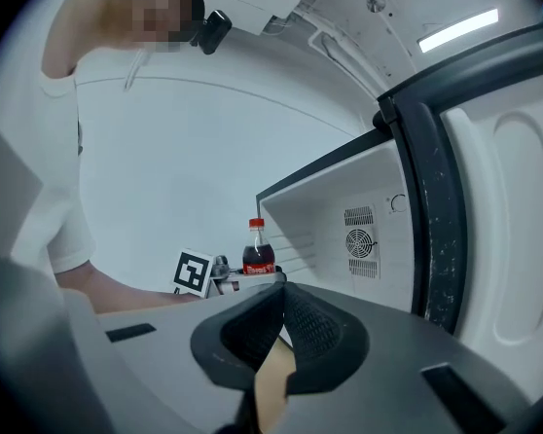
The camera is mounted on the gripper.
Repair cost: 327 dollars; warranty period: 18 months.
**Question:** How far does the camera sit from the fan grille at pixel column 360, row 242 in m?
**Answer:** 0.352 metres

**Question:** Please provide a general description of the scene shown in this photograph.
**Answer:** The photograph shows a bright, mostly white space viewed past the dark jaws of a gripper, with an open white compartment edged in black on the right. A person in white clothing is partly visible on the left. A bottle of dark liquid and a card bearing a black-and-white square pattern are near the centre.

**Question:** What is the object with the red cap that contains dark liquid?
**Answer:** A bottle of soft drink.

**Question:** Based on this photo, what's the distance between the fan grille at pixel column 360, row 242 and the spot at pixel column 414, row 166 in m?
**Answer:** 0.326 metres

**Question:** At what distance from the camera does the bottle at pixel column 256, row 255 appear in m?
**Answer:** 0.263 metres

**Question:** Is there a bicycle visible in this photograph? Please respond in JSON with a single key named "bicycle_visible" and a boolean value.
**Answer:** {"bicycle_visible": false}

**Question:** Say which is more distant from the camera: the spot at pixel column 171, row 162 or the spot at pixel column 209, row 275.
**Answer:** the spot at pixel column 171, row 162

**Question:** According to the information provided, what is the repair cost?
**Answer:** The repair cost is 327 dollars.

